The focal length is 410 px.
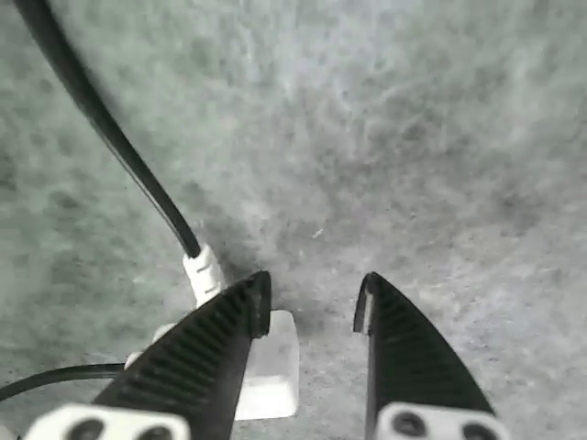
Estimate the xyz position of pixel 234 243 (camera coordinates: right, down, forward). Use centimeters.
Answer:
(-2.1, 0.7, 12.6)

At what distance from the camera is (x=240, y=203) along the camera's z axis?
0.385 feet

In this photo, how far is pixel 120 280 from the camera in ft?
0.435

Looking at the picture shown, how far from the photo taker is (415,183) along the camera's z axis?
0.116m

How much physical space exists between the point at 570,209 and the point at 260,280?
0.095 m

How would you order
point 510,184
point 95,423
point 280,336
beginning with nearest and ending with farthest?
1. point 95,423
2. point 510,184
3. point 280,336

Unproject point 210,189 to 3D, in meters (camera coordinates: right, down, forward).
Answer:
(-0.025, -0.009, 0.114)

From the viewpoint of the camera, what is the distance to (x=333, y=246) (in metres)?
0.128

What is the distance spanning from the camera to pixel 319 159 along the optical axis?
0.110 meters

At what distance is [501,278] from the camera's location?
13.9 cm

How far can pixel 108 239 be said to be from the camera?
12.3 cm

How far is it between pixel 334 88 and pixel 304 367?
0.362 ft

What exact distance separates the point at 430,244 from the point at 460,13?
0.065 metres

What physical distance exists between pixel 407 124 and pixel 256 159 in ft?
0.131

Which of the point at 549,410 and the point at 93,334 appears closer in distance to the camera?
the point at 93,334

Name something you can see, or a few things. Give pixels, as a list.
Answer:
- white cabled block (271, 367)

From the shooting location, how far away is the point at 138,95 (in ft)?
0.323

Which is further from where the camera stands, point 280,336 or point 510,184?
point 280,336
